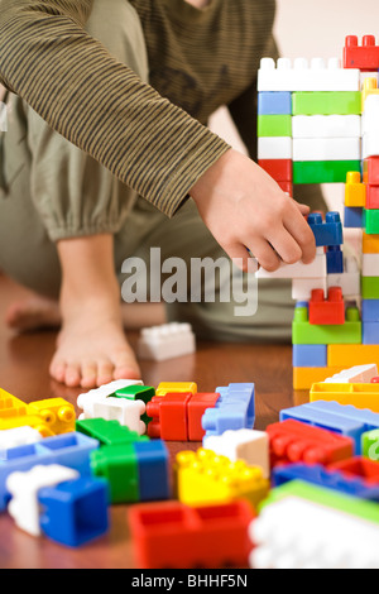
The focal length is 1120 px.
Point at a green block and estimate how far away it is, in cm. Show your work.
Location: (109, 431)
Endpoints: (76, 425), (148, 440)
Span in pixels = √((148 - 76)² + (440 - 425)²) = 74 px
True span ≈ 5.1 cm
Depth = focal length · true span / span in pixels = 1120 · 5.1 / 74 = 77.2 cm
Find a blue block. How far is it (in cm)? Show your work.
Location: (75, 511)
Endpoints: (41, 528), (106, 493)
Span in pixels = √((106 - 41)² + (528 - 493)²) = 74 px
True span ≈ 4.4 cm
Depth = focal length · true span / span in pixels = 1120 · 4.4 / 74 = 66.6 cm
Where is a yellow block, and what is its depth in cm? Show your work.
Location: (217, 479)
Endpoints: (174, 473), (269, 487)
Span in pixels = √((269 - 174)² + (487 - 473)²) = 96 px
True span ≈ 5.8 cm
Depth = focal length · true span / span in pixels = 1120 · 5.8 / 96 = 67.7 cm
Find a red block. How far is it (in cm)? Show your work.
Location: (191, 535)
Endpoints: (132, 536), (246, 533)
Span in pixels = √((246 - 132)² + (536 - 533)²) = 114 px
True span ≈ 6.3 cm
Depth = focal length · true span / span in pixels = 1120 · 6.3 / 114 = 61.9 cm
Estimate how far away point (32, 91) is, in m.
0.90
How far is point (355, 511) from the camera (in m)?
0.60
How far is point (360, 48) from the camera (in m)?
0.96
